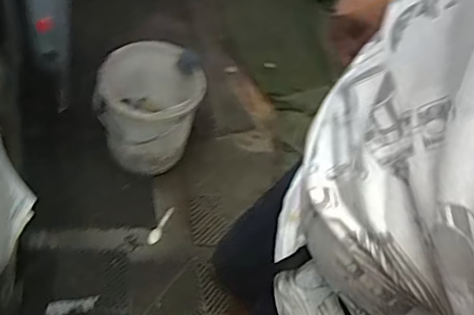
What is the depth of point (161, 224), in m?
1.682
